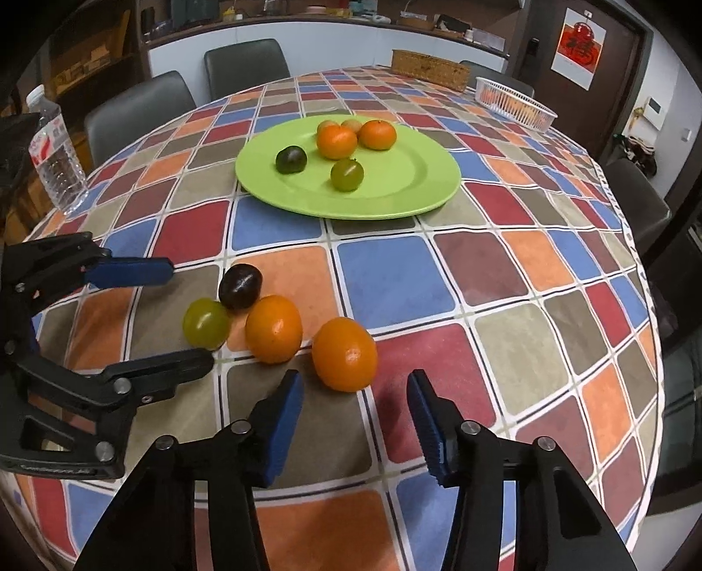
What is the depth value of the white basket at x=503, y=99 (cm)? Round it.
About 49 cm
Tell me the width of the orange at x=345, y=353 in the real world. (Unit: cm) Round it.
About 3 cm
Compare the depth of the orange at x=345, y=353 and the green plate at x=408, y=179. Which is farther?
The green plate
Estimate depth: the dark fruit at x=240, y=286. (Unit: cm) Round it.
About 14 cm
